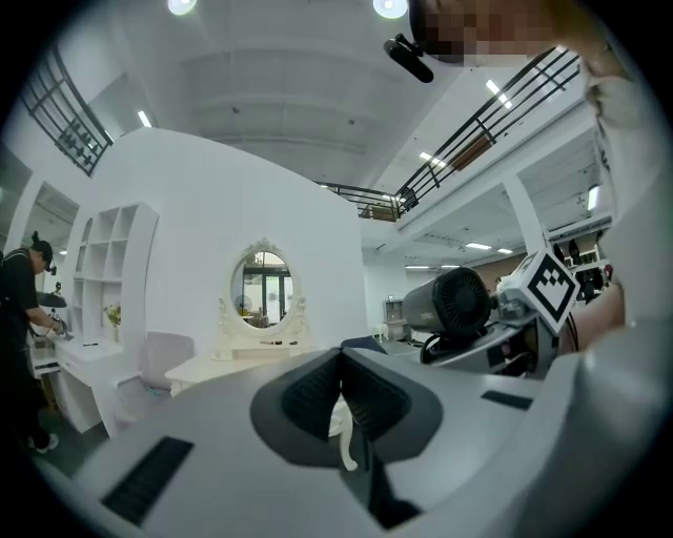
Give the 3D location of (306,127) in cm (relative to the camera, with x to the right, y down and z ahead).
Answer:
(-78.2, -351.7, 316.9)

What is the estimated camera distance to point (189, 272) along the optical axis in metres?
0.920

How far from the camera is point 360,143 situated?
11.732ft

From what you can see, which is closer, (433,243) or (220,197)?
(220,197)

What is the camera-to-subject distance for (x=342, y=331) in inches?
45.90

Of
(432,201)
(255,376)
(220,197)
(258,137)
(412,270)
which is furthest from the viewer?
(412,270)

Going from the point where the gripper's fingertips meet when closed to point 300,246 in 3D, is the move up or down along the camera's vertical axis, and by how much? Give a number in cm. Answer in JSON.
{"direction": "up", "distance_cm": 22.0}

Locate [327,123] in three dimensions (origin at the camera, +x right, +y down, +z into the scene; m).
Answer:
(-0.250, -3.515, 3.062)

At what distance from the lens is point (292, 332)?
103.2 centimetres

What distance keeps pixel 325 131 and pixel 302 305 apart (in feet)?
14.179

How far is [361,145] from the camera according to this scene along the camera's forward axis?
3638 millimetres

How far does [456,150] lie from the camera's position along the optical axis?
202.0 centimetres

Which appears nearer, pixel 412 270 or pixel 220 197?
pixel 220 197

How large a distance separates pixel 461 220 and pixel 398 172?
2573 millimetres

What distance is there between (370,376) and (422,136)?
480.9cm

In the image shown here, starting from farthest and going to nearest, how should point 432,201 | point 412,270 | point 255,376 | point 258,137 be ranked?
1. point 412,270
2. point 258,137
3. point 432,201
4. point 255,376

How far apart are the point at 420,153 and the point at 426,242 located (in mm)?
2446

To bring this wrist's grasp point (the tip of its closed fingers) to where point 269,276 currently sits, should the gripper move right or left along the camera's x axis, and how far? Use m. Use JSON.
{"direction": "left", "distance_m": 0.497}

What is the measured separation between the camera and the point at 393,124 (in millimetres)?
2877

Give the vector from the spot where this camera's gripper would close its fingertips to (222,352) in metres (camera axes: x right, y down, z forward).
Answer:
(-0.730, 0.476, 0.690)

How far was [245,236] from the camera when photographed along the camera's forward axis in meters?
1.079

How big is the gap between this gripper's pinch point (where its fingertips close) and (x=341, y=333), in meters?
1.141

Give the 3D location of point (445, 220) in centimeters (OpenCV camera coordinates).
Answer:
(203.5, -91.5, 262.0)

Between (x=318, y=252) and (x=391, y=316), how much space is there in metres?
3.694

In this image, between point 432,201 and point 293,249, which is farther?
point 432,201

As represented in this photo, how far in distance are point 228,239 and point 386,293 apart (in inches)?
162.60

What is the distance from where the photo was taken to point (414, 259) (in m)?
4.967
